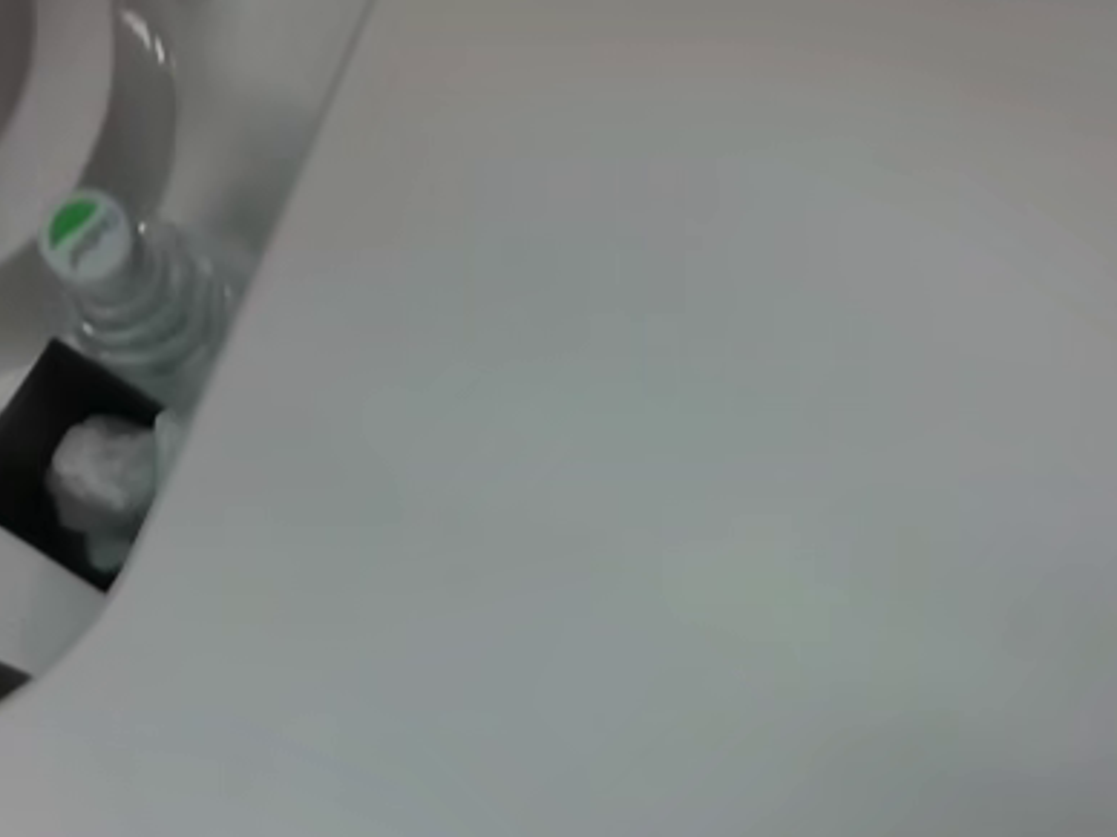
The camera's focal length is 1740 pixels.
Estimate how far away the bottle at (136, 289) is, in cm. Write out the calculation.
True span ≈ 5.6 cm
Edge pixels: (92, 355), (177, 228)
Apparent span = sqrt((177 - 92)^2 + (355 - 228)^2) = 153 px
Distance = focal length * true span / apparent span = 1740 * 5.6 / 153 = 63.7 cm
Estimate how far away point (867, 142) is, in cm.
24.8
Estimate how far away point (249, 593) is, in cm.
24.3
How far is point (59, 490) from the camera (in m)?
0.67
